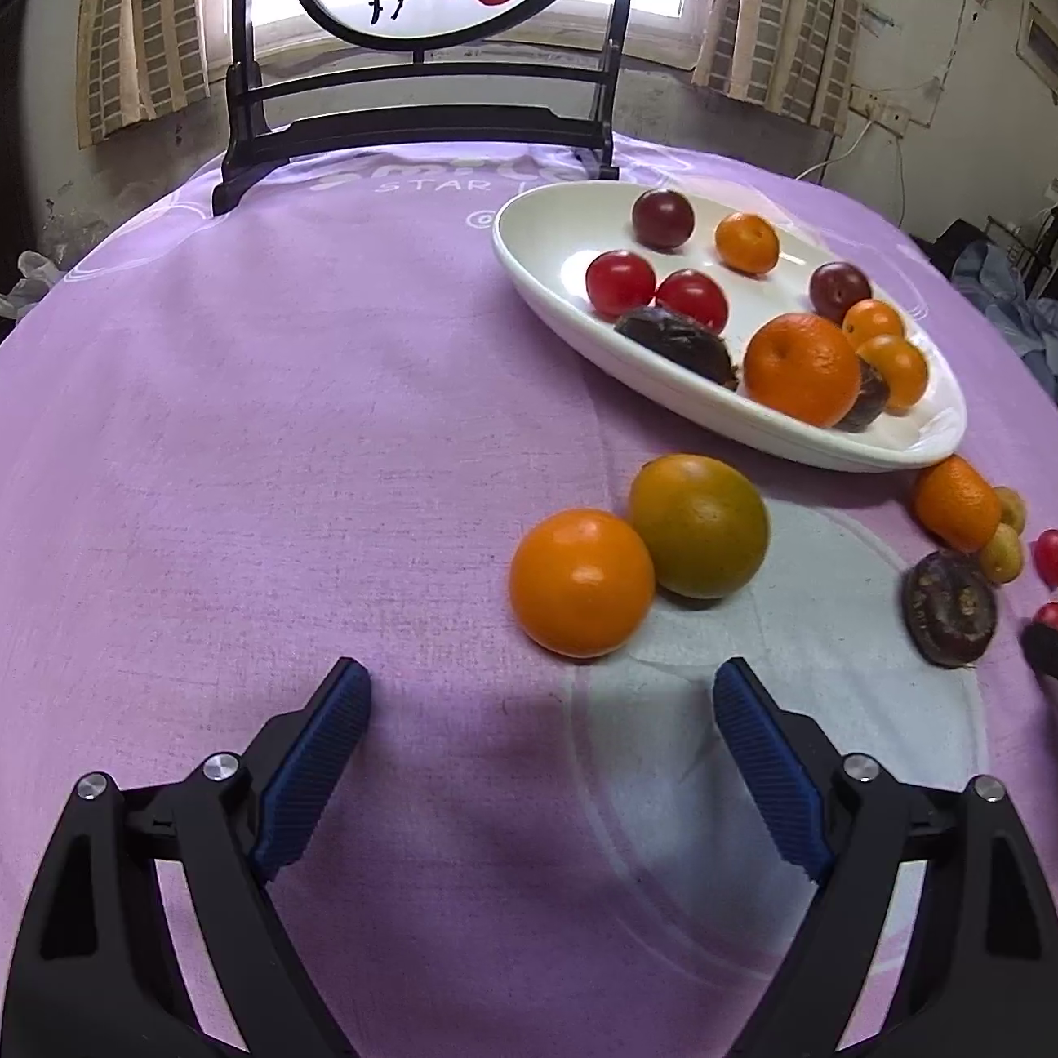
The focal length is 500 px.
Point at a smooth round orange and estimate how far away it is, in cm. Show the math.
Location: (581, 584)
Endpoints: (548, 648), (614, 515)
Apparent size = sqrt((614 - 548)^2 + (648 - 515)^2) = 148 px
Physical size ≈ 3.5 cm
Depth = focal length * physical size / apparent size = 500 * 3.5 / 148 = 11.8 cm
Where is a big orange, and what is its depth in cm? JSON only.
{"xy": [953, 503], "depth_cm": 14.5}
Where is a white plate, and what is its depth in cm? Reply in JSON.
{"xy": [549, 230], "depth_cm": 23.5}
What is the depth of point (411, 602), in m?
0.130
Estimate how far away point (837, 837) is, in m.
0.057
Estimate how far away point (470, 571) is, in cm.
13.8
